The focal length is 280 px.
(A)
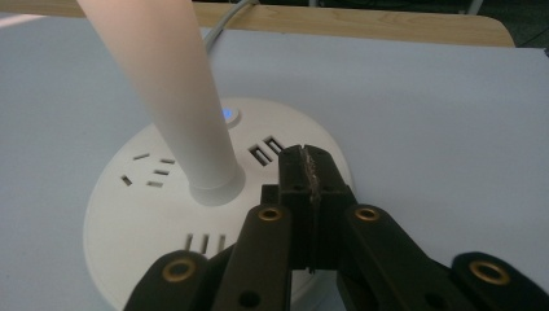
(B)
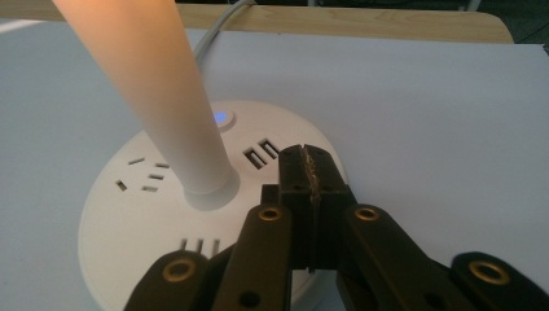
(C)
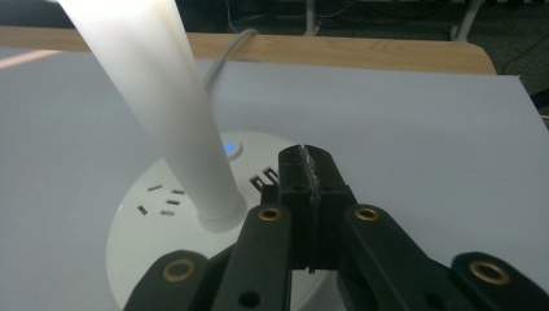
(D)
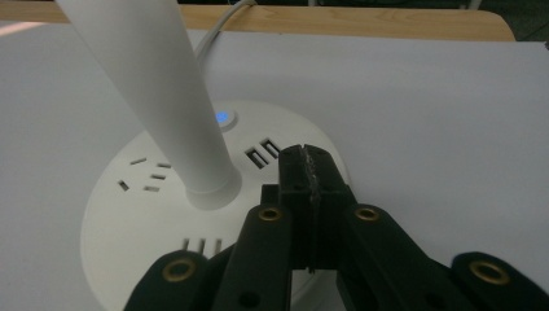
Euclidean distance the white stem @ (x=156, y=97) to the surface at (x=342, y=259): 6.5 cm
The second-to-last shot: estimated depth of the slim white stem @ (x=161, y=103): 7.7 cm
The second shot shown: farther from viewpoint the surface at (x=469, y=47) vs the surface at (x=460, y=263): the surface at (x=469, y=47)
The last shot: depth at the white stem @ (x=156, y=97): 7.1 cm
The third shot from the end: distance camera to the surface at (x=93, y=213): 12.0 cm
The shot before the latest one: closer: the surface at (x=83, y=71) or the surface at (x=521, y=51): the surface at (x=83, y=71)
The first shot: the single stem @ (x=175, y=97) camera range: 7.4 cm
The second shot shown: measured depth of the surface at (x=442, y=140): 16.5 cm
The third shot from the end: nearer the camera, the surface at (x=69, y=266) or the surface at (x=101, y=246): the surface at (x=101, y=246)
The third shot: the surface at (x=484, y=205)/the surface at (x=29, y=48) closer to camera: the surface at (x=484, y=205)
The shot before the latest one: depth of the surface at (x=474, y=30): 152.3 cm
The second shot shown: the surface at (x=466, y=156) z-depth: 15.7 cm
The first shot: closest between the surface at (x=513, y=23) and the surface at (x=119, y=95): the surface at (x=119, y=95)
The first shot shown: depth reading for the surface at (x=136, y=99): 21.2 cm
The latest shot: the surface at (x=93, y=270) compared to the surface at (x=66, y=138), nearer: the surface at (x=93, y=270)
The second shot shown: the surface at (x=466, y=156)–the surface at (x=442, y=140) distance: 1.5 cm
